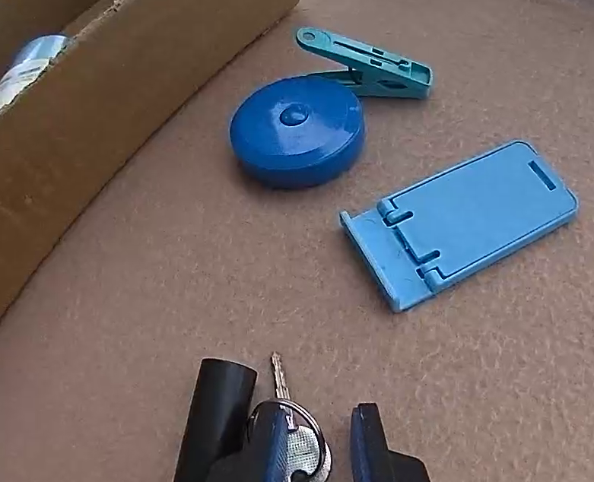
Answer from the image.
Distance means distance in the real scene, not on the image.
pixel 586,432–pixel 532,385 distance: 2.2 cm
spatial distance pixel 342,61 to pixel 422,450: 14.0 cm
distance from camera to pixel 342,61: 17.3 cm
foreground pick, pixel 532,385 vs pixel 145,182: Pixel 532,385
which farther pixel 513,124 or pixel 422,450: Pixel 513,124
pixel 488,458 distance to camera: 11.1 cm
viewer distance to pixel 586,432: 10.8 cm
